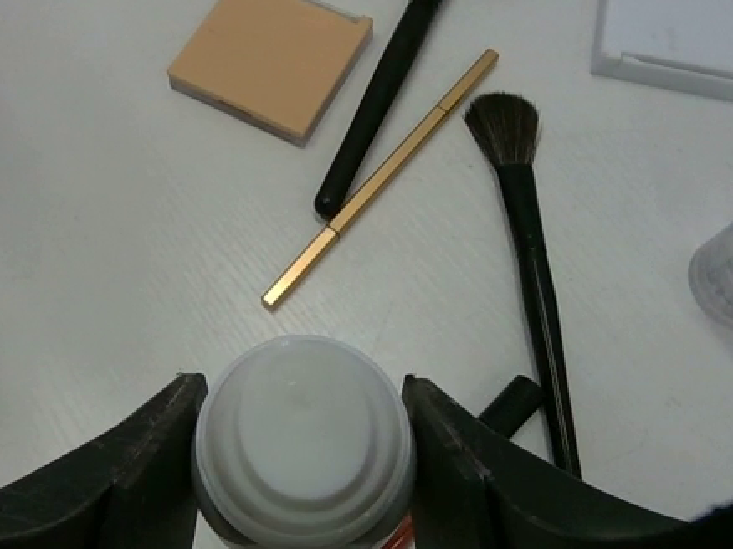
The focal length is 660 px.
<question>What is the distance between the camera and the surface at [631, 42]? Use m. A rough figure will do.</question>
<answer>Around 0.30 meters.</answer>
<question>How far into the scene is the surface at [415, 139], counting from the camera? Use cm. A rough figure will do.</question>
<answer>Depth: 28 centimeters.</answer>
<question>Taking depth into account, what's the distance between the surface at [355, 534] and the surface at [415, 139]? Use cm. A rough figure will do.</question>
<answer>approx 20 centimeters</answer>
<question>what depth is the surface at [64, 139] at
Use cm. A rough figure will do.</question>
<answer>The surface at [64, 139] sits about 27 centimeters away.</answer>
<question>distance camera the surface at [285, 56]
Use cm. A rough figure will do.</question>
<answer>It's about 28 centimeters away.</answer>
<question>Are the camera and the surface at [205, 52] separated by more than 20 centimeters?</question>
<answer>yes</answer>
